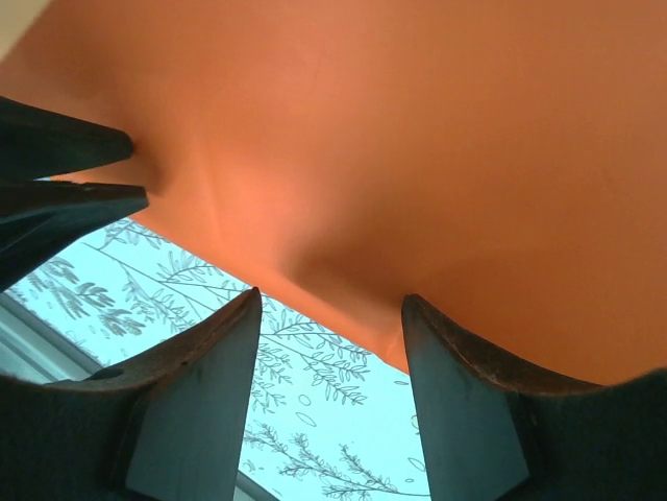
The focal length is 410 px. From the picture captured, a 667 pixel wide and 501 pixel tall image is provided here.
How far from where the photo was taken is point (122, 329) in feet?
0.760

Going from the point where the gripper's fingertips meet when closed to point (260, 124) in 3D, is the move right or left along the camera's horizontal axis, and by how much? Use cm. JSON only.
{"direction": "left", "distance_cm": 2.7}

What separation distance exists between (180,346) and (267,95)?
0.316ft

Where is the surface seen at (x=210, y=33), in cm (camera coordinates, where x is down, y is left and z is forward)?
(-7.8, 4.5, 14.7)

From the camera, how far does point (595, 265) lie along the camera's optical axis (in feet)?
0.420

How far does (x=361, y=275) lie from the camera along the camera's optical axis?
0.517 ft

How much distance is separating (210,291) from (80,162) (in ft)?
0.258

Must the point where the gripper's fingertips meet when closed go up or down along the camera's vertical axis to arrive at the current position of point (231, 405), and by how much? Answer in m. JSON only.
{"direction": "down", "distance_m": 0.022}

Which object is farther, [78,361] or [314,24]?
[78,361]

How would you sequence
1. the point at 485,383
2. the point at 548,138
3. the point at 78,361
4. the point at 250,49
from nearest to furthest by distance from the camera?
the point at 485,383 < the point at 548,138 < the point at 250,49 < the point at 78,361

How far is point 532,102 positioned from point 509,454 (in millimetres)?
99

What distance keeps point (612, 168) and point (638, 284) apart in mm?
37

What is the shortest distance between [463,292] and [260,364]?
10.8 centimetres

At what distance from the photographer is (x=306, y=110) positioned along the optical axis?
0.146 metres

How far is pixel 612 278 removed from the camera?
0.127 metres

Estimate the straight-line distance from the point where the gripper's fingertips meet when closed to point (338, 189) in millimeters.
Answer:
41

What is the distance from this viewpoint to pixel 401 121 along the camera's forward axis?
0.136 metres

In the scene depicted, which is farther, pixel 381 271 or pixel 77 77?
pixel 77 77

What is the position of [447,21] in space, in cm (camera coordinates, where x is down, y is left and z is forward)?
(-6.8, -3.3, 12.1)

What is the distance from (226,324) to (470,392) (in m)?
0.064

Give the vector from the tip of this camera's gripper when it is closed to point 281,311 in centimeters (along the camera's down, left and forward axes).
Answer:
(1.0, 2.3, 3.9)

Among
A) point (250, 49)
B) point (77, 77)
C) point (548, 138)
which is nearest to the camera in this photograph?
point (548, 138)

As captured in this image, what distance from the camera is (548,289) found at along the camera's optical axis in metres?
0.136

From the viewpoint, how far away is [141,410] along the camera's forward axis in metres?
0.059

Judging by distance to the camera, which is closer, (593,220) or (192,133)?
(593,220)

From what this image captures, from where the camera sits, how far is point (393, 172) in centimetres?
14.2

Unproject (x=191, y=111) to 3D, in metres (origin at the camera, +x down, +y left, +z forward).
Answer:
(-0.054, 0.056, 0.159)
